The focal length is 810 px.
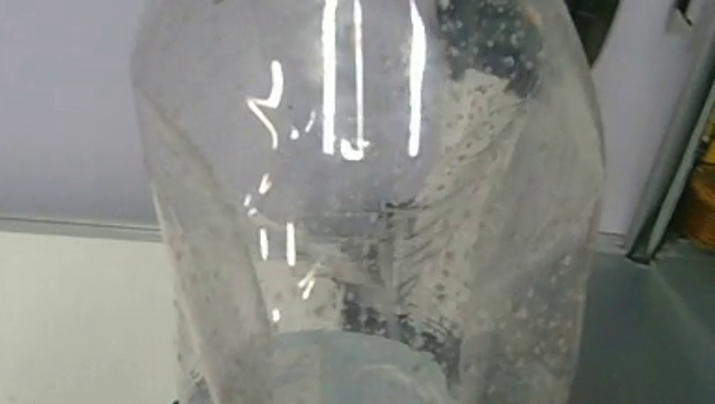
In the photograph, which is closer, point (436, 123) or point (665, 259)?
point (436, 123)

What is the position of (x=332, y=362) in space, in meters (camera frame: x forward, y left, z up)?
(0.066, 0.002, -0.013)

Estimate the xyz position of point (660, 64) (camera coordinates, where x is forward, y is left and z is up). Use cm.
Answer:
(83.8, -31.0, 13.9)

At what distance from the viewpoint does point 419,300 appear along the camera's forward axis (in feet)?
0.224

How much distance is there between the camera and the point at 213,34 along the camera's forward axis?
0.222ft

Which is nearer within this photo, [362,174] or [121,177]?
[362,174]

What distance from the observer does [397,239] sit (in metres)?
0.067

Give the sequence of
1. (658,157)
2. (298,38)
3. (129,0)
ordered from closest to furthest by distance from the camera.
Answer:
(298,38) → (129,0) → (658,157)

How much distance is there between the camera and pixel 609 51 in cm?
83.4

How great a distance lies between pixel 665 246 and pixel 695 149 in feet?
0.461

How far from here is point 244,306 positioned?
0.224 feet

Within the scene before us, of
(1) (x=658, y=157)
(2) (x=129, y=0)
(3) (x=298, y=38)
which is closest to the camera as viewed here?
(3) (x=298, y=38)

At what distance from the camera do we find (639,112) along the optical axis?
864 mm

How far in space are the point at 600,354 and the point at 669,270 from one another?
0.569 ft

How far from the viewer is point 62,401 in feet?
2.230

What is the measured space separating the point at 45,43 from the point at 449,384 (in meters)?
0.830

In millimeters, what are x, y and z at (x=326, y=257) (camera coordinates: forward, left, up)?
(66, 2, -5)

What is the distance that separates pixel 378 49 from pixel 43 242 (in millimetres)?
849

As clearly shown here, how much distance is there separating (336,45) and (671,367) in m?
0.790

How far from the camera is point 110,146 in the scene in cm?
88.3

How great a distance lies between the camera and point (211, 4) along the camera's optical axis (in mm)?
68

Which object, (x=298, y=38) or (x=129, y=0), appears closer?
(x=298, y=38)
